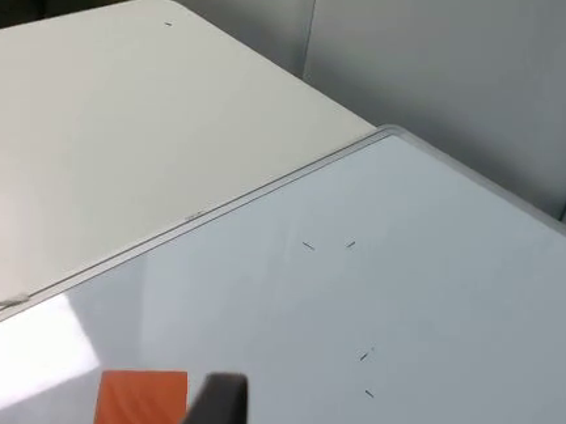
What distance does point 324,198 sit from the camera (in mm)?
792

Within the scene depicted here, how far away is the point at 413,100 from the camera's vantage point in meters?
0.933

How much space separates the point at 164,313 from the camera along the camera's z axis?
639 mm

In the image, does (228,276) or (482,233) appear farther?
(482,233)

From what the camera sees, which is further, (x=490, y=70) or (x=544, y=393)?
(x=490, y=70)

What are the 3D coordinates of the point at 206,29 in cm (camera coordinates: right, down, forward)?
(-10.2, -24.3, 106.5)

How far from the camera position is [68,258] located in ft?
2.237

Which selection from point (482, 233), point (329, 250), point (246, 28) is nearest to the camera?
point (329, 250)

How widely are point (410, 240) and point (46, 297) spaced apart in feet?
1.097

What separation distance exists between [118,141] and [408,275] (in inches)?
13.08

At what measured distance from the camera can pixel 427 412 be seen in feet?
1.955

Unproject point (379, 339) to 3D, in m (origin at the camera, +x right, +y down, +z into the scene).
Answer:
(0.078, 0.104, 0.648)

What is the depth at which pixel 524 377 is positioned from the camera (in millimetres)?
638

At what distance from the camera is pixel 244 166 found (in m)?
0.827

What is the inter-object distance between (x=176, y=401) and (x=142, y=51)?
24.96 inches

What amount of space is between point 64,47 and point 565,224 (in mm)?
612

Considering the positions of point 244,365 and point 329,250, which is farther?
point 329,250

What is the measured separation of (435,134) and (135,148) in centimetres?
34.5

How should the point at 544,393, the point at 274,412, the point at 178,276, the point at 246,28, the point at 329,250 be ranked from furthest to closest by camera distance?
the point at 246,28, the point at 329,250, the point at 178,276, the point at 544,393, the point at 274,412

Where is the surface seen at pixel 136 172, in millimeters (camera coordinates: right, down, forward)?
(-145, -40, 793)

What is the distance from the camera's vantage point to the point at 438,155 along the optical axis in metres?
0.885

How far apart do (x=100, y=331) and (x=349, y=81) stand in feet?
1.689

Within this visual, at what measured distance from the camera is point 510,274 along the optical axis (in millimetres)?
739
